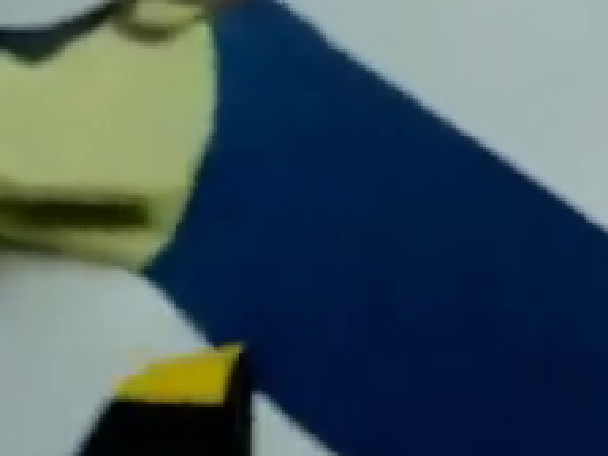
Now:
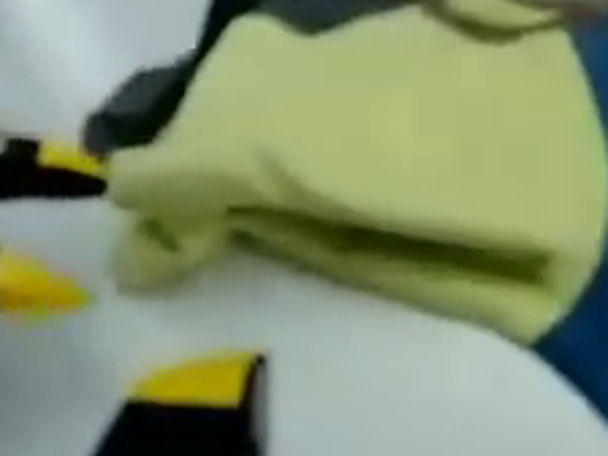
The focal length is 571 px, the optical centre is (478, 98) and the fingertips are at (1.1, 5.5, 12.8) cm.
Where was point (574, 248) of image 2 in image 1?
[172, 194]
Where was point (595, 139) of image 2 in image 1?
[207, 106]
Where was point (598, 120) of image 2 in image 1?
[214, 90]
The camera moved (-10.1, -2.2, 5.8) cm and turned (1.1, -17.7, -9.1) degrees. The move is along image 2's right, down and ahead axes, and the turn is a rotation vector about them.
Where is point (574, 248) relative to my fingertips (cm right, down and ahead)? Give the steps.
In image 1: (172, 194)
Lens distortion: too large to triangulate
Estimated depth ≈ 19.9 cm
Right of the camera ≈ 3.5 cm
Down from the camera ≈ 5.4 cm
From the fingertips = (right, down, depth) - fingertips = (3.5, 5.4, 19.9) - (1.1, 5.5, 12.8) = (2.4, -0.1, 7.1) cm
Between the fingers? no
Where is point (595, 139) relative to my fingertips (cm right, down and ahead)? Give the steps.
In image 1: (207, 106)
Lens distortion: too large to triangulate
Estimated depth ≈ 24.4 cm
Right of the camera = (x - centre x) · depth / focal length = (595 - 478) · 24.4 / 571 = 5.0 cm
Down from the camera = (y - centre y) · depth / focal length = (139 - 98) · 24.4 / 571 = 1.8 cm
From the fingertips = (right, down, depth) - fingertips = (5.0, 1.8, 24.4) - (1.1, 5.5, 12.8) = (3.9, -3.7, 11.6) cm
Between the fingers? no
